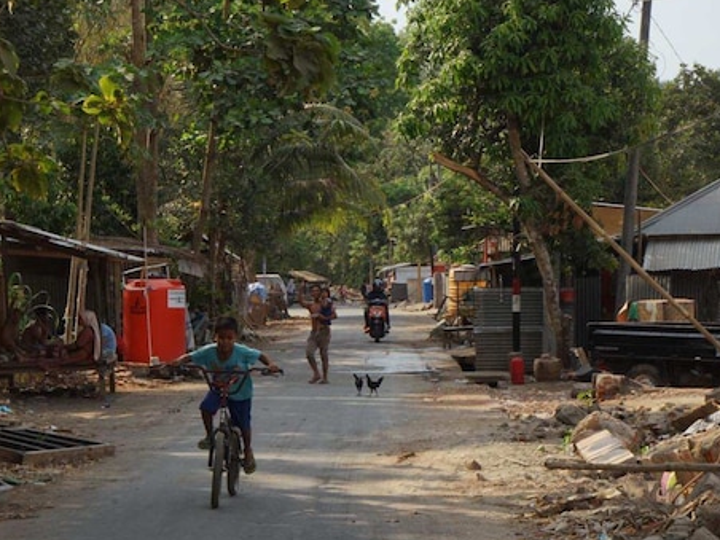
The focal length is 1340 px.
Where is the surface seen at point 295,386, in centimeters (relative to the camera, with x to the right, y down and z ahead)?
(-118, 212, 2436)

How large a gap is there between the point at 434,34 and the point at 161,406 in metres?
8.68

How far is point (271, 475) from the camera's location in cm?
1299

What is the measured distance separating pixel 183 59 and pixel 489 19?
5583 millimetres

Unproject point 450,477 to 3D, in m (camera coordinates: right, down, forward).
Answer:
(0.90, 2.06, 13.30)

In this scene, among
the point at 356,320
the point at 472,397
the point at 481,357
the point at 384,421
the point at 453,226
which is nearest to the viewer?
the point at 384,421

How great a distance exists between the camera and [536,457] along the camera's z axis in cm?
1453

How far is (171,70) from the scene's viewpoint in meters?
21.8

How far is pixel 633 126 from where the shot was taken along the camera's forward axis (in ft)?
85.4

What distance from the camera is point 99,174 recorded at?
36.8 metres

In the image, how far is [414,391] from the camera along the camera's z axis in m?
23.8

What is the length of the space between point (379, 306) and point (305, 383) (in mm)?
16919

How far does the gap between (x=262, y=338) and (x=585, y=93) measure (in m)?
21.8

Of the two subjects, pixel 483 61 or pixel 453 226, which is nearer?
pixel 483 61

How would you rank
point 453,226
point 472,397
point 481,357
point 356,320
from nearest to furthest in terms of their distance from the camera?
point 472,397 < point 481,357 < point 453,226 < point 356,320

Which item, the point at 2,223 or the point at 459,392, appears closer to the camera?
the point at 2,223

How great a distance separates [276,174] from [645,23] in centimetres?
1583

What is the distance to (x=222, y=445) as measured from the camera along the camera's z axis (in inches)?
433

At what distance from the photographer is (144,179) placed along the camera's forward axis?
32.5 meters

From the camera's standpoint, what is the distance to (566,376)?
81.1 feet

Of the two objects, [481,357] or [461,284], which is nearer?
[481,357]

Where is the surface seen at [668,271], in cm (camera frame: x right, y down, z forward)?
(671, 4, 2917)

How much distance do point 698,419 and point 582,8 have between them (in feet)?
37.6
